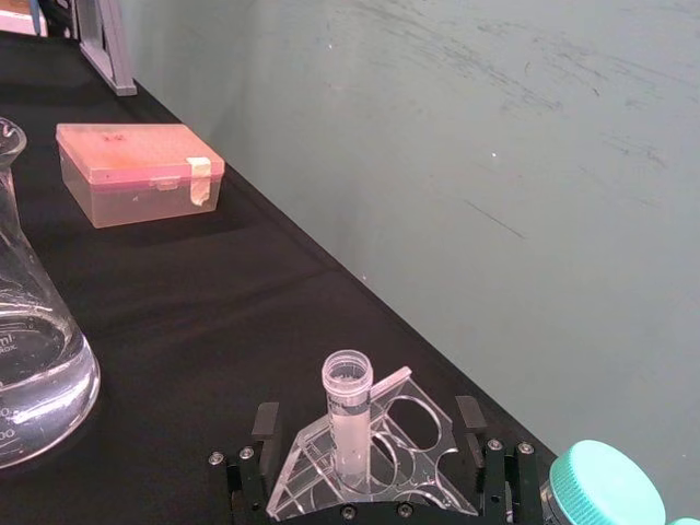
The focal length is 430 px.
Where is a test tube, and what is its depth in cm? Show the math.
Position in the image: (346, 372)
Edges: (329, 421), (369, 421)
Size in pixels = 369 − 329 = 40 px
Actual size ≈ 1.5 cm
Distance from the camera = focal length × actual size ÷ size in pixels = 430 × 1.5 ÷ 40 = 16.1 cm
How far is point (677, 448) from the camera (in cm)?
58.5
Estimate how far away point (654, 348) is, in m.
0.570
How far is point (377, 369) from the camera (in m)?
0.330
